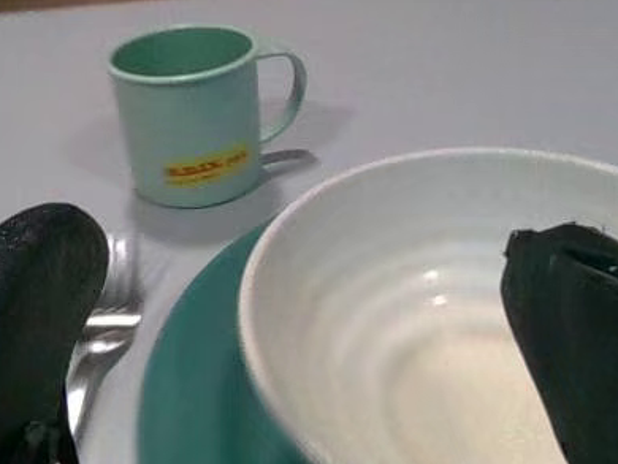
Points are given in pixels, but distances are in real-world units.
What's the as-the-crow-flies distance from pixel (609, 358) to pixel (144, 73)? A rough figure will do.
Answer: 32cm.
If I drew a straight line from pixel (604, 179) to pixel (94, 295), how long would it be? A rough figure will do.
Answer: 19cm.
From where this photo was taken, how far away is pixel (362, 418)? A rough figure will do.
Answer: 20cm.
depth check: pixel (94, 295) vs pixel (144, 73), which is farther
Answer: Pixel (144, 73).
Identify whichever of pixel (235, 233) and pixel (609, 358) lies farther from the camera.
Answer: Pixel (235, 233).
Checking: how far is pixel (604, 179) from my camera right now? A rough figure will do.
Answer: 22cm.
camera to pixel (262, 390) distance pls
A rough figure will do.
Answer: 16cm.
